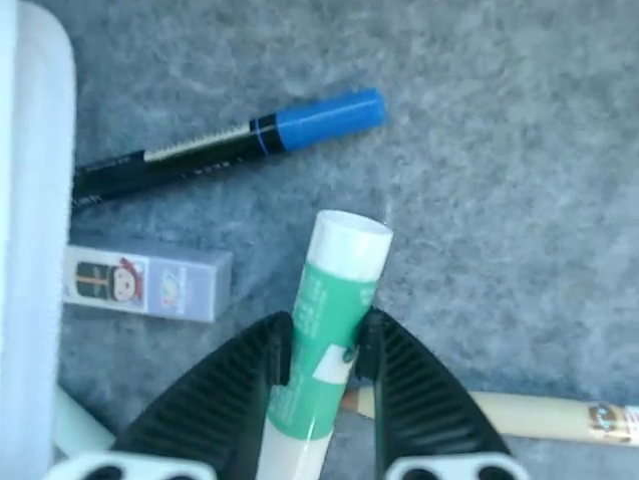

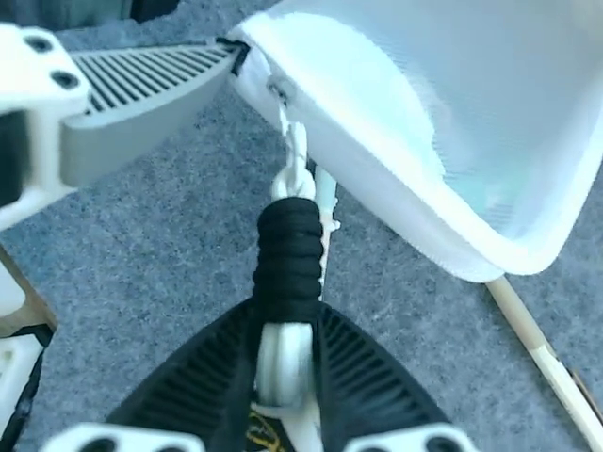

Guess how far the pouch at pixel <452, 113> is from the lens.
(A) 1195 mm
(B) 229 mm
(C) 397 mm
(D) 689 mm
B
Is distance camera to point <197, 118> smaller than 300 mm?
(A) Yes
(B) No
A
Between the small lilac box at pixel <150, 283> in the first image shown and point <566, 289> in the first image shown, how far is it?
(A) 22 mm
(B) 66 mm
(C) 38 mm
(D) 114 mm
D
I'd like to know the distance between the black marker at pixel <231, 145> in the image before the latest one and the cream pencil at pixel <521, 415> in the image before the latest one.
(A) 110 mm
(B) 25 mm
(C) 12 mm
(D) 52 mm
A
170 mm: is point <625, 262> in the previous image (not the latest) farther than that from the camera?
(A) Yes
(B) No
B
